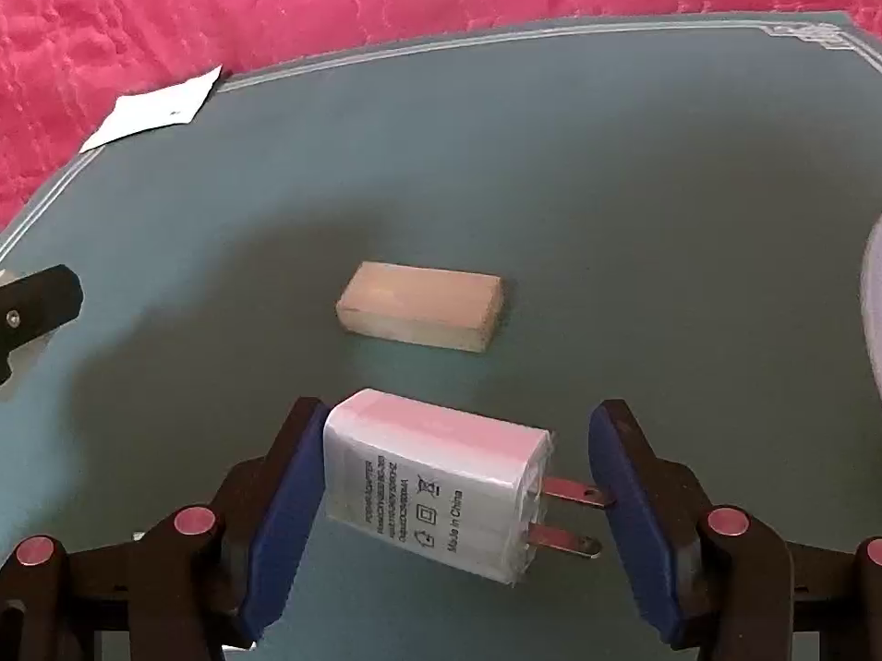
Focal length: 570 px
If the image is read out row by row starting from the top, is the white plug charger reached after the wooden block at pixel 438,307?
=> Yes
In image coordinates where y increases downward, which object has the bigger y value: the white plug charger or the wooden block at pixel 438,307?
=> The white plug charger
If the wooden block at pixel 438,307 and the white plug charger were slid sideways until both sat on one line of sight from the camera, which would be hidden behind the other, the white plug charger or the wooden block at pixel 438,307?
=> The wooden block
